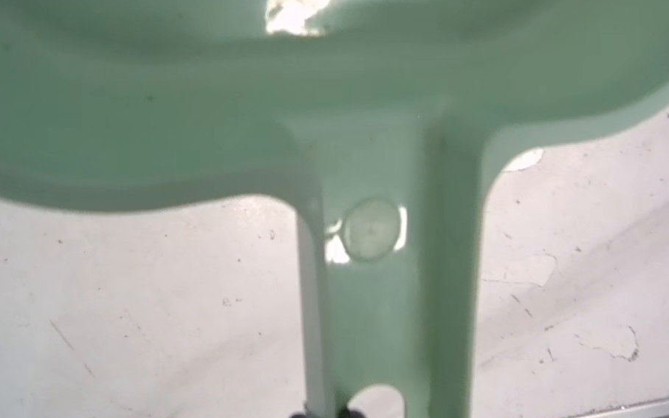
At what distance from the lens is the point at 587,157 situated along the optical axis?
0.181 m

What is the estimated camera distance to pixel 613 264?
20.2cm

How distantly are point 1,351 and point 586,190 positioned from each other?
8.95 inches

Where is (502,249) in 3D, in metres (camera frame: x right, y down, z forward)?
(0.064, 0.013, 0.194)

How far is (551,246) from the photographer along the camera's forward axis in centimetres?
19.6

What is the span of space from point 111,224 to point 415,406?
4.98 inches

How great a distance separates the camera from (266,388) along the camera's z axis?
213 mm

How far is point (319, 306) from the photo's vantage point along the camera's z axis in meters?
0.076

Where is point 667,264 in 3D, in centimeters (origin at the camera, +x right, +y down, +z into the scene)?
(13.3, 2.0, 20.5)

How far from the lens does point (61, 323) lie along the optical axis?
0.190m

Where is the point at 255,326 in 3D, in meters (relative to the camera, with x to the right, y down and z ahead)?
(-0.031, 0.042, 0.199)

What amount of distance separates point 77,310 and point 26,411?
5.4 cm

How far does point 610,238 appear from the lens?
0.644 ft

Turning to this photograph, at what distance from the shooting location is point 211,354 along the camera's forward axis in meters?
0.203

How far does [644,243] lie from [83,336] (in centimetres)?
21.9

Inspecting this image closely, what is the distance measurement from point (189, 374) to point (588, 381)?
17.1 cm

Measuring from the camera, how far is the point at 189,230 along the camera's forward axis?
0.584 feet

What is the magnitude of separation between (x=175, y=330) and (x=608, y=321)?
17.6 centimetres
